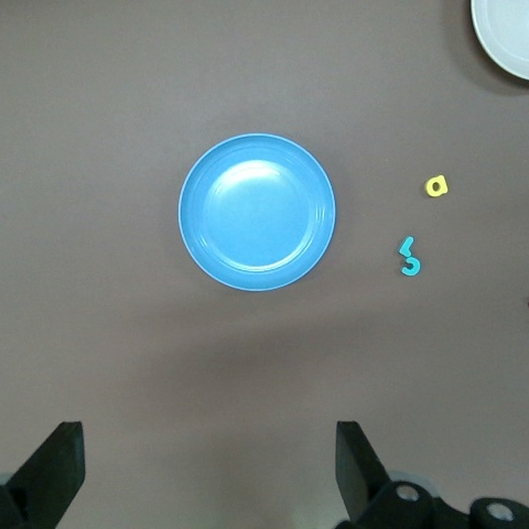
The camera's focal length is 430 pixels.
State whether the blue plate at <258, 201> appears left or right of the gripper.
Answer: right
Robot, how far forward along the approach axis is the blue plate at <258, 201> from your fingertips?
Answer: 15.7 inches
